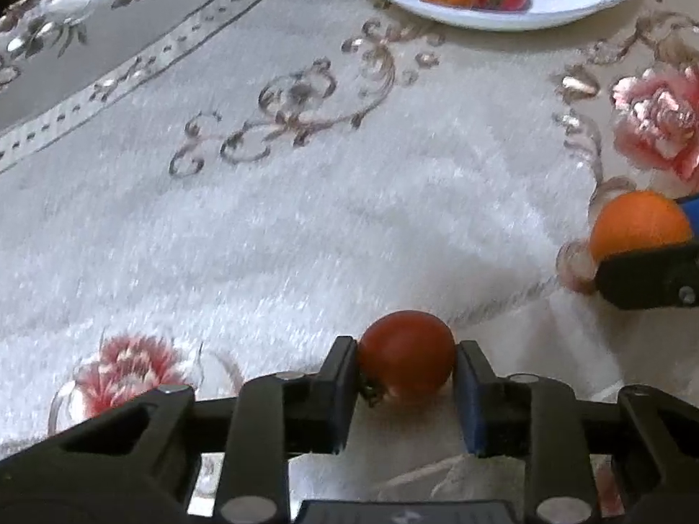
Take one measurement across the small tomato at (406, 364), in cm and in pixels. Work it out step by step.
Real size ≈ 2.6 cm
Endpoints: (404, 406), (409, 310)
Size in the image = √((409 − 404)² + (406 − 310)²) = 96 px
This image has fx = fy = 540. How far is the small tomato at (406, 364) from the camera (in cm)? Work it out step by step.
Distance = focal length × real size / size in the image = 540 × 2.6 / 96 = 14.6 cm
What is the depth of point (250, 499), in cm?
6.2
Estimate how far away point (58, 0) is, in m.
0.297
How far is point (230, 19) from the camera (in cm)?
27.6
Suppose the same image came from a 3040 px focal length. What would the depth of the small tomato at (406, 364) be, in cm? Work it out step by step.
Distance = focal length × real size / size in the image = 3040 × 2.6 / 96 = 82.3 cm
